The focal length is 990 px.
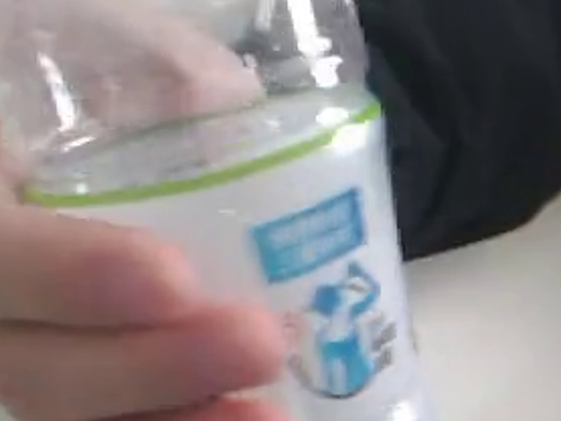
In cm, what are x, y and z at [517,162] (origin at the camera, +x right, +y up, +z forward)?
(9.8, 2.0, 40.7)

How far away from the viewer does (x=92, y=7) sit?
0.535 feet

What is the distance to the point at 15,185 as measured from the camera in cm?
17.0

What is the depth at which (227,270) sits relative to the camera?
0.512 feet

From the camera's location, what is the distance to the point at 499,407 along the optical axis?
0.456 meters

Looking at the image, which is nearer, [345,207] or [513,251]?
[345,207]

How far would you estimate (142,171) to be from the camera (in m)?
0.156

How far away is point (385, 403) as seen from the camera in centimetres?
16.8

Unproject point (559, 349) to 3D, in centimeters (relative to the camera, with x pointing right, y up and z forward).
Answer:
(14.2, -7.1, 49.7)

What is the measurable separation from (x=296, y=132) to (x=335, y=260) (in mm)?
21

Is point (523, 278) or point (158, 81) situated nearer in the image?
point (158, 81)

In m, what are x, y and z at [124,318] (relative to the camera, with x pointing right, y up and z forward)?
(-0.024, -0.017, 0.154)

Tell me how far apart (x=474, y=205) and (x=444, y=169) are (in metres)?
0.034

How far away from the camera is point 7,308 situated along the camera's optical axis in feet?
0.540

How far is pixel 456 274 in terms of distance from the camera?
1.510 feet

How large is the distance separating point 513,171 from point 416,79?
75 millimetres

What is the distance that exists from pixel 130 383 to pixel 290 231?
0.115ft

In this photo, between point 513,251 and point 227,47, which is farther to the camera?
point 513,251

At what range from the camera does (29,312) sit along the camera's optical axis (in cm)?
16.2

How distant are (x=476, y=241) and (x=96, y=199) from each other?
0.302 metres

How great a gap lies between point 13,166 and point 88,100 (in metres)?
0.020
